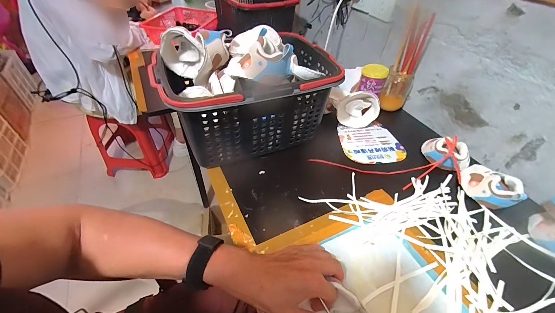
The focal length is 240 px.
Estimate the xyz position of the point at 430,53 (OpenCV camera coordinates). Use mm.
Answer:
(398, -266, 636)

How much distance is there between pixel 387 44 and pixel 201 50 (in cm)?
57.6

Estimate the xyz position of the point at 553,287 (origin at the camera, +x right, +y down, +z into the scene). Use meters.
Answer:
(0.434, 0.206, 0.385)

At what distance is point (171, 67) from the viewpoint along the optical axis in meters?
0.527

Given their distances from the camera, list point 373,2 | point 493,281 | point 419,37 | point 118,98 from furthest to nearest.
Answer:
point 118,98 > point 373,2 > point 419,37 > point 493,281

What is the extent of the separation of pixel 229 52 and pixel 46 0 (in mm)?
761

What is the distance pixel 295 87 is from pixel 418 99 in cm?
44.3

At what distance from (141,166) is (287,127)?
1.087 m

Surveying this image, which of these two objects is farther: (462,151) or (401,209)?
(462,151)

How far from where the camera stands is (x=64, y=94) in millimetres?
962

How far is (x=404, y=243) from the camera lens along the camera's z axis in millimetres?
421

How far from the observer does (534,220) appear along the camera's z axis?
18.40 inches

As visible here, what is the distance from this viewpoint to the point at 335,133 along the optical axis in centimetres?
63.8

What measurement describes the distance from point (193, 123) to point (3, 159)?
1.501 meters

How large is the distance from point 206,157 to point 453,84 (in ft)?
2.013

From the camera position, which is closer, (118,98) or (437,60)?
(437,60)

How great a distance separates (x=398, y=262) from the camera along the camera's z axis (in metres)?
0.396

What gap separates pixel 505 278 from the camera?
38.6 cm

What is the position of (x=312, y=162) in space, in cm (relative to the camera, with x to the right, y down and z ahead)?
(8.0, 1.4, 55.6)

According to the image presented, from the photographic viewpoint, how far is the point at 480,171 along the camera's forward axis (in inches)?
20.86

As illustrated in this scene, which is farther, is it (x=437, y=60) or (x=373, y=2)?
(x=373, y=2)

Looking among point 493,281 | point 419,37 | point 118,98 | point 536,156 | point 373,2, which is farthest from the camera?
point 118,98

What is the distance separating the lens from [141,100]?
1061mm
